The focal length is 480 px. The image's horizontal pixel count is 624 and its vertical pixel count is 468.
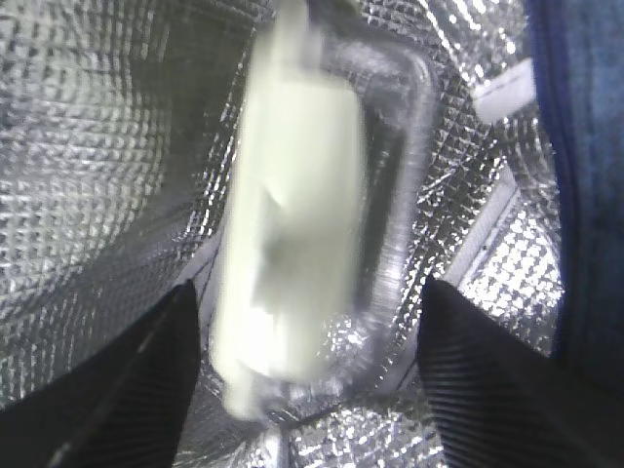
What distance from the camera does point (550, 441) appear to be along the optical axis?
0.063m

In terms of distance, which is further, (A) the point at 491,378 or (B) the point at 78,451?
(A) the point at 491,378

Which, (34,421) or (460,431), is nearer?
(34,421)

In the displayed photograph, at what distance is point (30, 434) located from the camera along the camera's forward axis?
62mm

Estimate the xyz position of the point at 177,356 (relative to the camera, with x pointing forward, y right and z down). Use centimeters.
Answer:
(10.1, -2.9, 2.9)

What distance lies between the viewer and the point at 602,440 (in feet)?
0.199

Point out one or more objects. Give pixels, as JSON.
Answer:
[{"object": "lunch box", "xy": [301, 243]}]

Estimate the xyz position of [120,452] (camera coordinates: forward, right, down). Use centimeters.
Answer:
(7.2, -2.9, 3.5)

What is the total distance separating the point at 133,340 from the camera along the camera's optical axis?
0.089m

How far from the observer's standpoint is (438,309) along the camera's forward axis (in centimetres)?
10.6

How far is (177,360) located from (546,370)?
0.070 m

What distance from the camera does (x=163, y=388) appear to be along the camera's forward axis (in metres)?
0.093

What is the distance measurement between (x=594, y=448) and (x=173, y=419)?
0.076 metres

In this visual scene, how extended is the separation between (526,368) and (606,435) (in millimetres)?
20

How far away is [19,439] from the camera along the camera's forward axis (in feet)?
0.197

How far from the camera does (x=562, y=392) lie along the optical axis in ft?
0.242

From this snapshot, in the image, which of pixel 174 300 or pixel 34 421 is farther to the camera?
pixel 174 300
